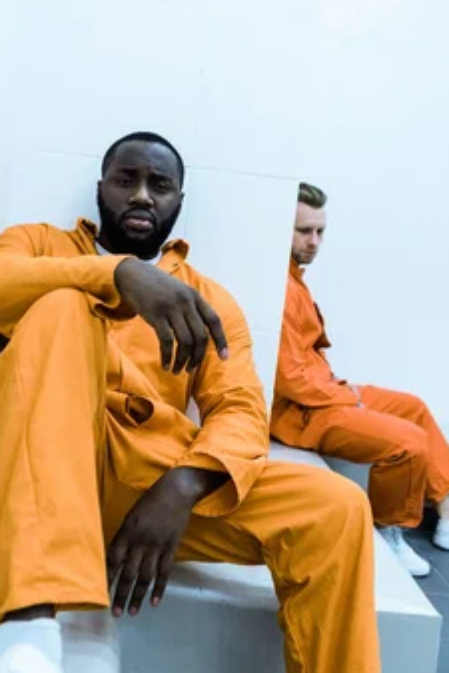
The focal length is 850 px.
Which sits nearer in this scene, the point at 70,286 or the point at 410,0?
the point at 70,286

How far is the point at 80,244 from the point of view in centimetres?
184

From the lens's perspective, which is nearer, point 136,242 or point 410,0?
point 136,242

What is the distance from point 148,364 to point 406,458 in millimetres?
1511

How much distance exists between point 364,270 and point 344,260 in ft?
0.33

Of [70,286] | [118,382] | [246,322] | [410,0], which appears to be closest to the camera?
[70,286]

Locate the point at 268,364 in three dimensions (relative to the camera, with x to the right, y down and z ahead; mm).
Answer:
(107, 69, 2118)

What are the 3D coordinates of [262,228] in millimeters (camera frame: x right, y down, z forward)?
(90, -258, 2051)

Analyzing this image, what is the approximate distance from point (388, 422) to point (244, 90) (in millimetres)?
1408

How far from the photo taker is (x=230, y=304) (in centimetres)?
187

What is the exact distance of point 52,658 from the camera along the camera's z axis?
1111mm

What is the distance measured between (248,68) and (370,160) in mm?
1820

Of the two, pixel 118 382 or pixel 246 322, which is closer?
pixel 118 382

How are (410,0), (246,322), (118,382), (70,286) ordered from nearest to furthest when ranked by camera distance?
(70,286) < (118,382) < (246,322) < (410,0)

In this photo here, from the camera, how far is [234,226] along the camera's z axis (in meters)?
2.04

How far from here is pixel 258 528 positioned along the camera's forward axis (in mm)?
1508

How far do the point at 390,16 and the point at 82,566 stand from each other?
10.3 ft

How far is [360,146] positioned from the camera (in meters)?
3.71

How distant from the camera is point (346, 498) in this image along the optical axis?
4.83 ft

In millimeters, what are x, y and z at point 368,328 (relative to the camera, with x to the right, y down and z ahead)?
(631, -35, 3806)

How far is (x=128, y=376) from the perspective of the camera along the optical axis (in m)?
1.60

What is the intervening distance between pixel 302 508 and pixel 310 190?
1710 millimetres

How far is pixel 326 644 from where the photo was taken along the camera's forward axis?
143 centimetres
